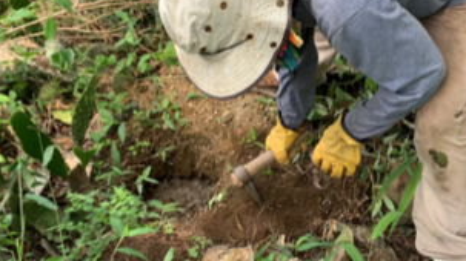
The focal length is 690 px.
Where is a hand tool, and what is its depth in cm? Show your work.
Position in the image: (254, 169)
Edge pixels: (236, 185), (303, 134)
Size in pixels = sqrt((303 - 236)^2 + (185 - 134)^2) = 84 px
True size ≈ 20.5 cm
Depth = focal length * true size / size in pixels = 690 * 20.5 / 84 = 168.4 cm
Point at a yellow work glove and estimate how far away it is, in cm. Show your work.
Position in the image: (337, 152)
Edge pixels: (336, 122), (339, 177)
Size in pixels = sqrt((339 - 336)^2 + (177 - 122)^2) = 55 px
True size ≈ 12.7 cm
Depth = focal length * true size / size in pixels = 690 * 12.7 / 55 = 159.3 cm
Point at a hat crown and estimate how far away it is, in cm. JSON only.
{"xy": [206, 5], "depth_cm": 121.4}
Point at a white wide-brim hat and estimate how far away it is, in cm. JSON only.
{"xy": [228, 14], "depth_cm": 124.5}
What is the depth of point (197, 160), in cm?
192.0
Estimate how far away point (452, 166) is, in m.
1.502
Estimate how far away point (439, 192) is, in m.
1.545
